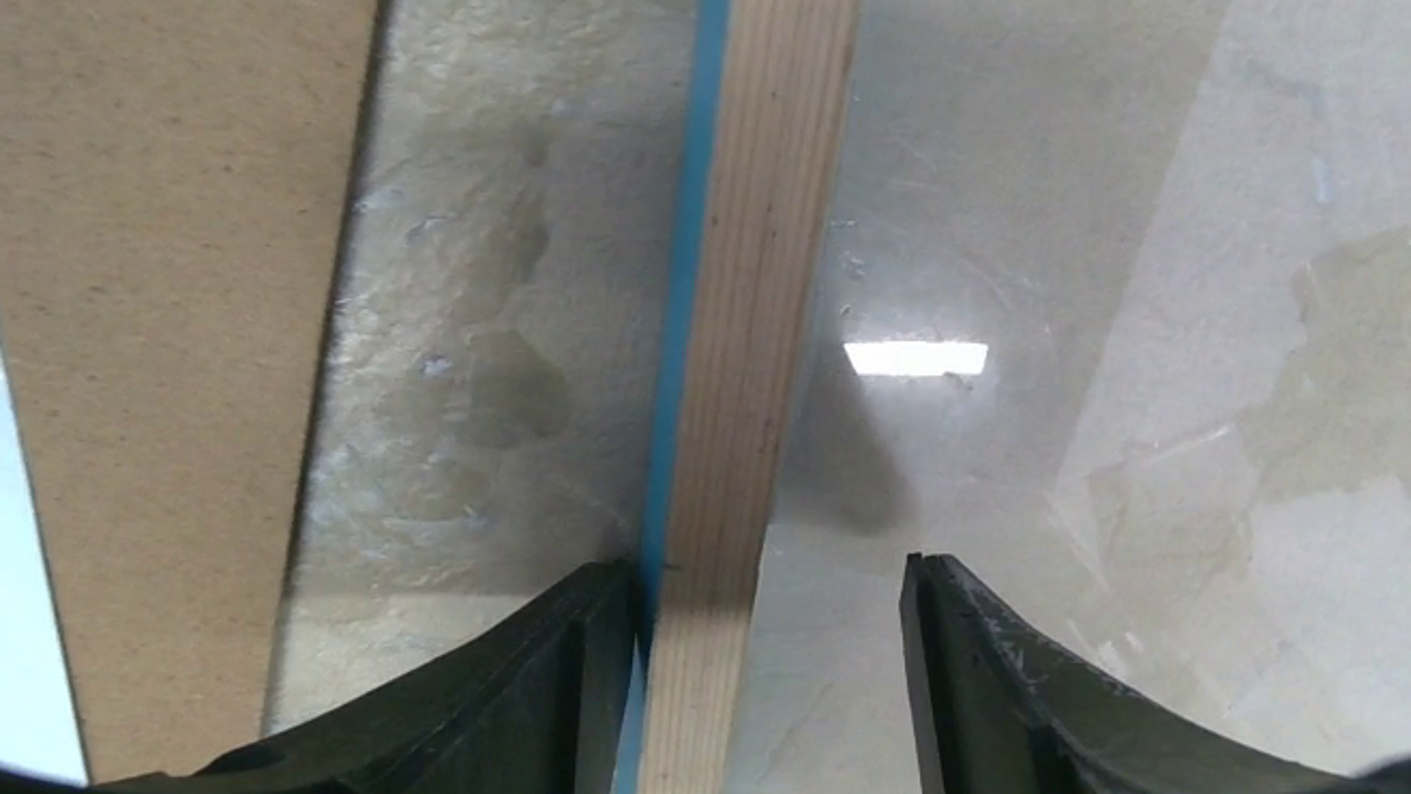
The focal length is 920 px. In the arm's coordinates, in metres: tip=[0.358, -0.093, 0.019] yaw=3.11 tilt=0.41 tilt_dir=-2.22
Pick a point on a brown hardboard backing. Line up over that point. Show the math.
Brown hardboard backing: pixel (146, 22)
Where the gripper would land: (772, 574)
Gap right in the image ≈ -0.066 m
Gap up in the image ≈ 0.083 m
Image right, in the arm's axes = (cos(yaw), sin(yaw)) = (cos(3.11), sin(3.11)) = (-1.000, 0.032)
Image up, in the arm's axes = (-sin(yaw), cos(yaw)) = (-0.032, -1.000)
Move = gap right × image right + gap up × image up = -0.066 × (-1.000, 0.032) + 0.083 × (-0.032, -1.000) = (0.063, -0.085) m
Target = tip + move = (0.358, -0.093) + (0.063, -0.085) = (0.421, -0.178) m
Distance to move = √(0.063² + (-0.085)²) = 0.106 m
Lined up to begin with (within 0.02 m)? 0.106 ≥ 0.02, so no
